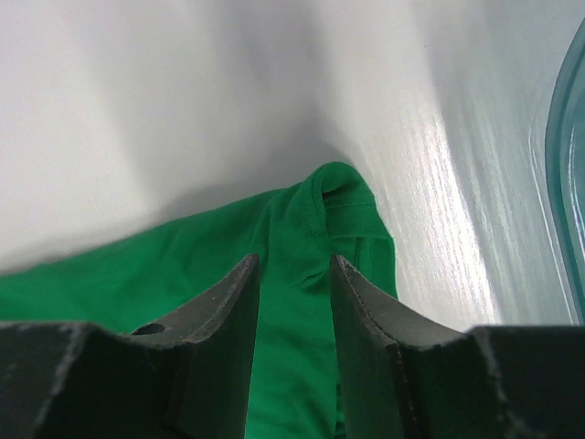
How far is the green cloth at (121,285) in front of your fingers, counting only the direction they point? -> 0.042 m
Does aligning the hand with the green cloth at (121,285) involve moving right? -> no
